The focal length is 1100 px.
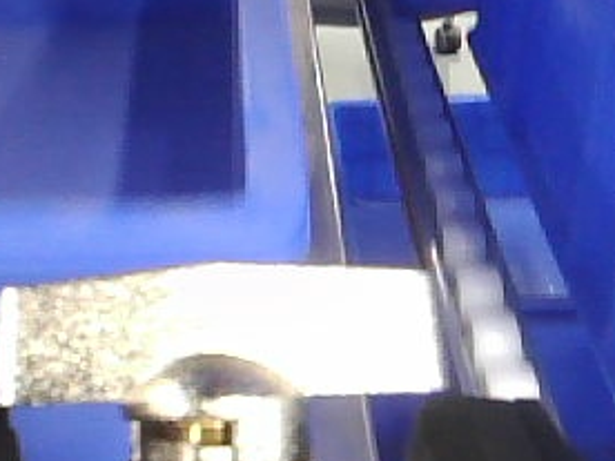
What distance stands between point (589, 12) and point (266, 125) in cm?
22.9

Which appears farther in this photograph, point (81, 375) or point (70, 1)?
point (70, 1)

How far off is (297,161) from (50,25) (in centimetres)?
45.6

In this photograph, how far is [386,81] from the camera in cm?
71.0

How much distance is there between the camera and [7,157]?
62.1 centimetres

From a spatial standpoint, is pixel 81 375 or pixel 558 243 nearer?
pixel 81 375

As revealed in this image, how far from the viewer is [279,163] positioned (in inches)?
12.61

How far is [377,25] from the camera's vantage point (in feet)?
2.498

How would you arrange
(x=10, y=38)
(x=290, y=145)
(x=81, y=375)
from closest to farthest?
(x=81, y=375) → (x=290, y=145) → (x=10, y=38)

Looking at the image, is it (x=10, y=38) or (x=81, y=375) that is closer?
(x=81, y=375)

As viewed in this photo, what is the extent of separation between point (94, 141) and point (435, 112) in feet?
0.713

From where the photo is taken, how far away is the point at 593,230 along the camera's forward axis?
52.0cm

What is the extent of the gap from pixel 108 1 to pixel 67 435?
422 millimetres

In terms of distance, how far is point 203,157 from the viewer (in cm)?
61.5

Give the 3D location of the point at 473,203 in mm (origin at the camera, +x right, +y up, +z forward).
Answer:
(92, 15, 631)

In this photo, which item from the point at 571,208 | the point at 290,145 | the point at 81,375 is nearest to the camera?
the point at 81,375

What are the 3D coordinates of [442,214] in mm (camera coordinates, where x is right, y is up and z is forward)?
(74, 9, 620)

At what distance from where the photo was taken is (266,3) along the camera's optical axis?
409 millimetres

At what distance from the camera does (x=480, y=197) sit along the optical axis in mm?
645

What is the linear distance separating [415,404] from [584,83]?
7.50 inches

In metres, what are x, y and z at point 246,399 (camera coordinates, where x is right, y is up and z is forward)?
(-0.007, -0.018, 0.117)

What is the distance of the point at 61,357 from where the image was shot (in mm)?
114

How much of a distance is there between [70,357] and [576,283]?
0.467 m
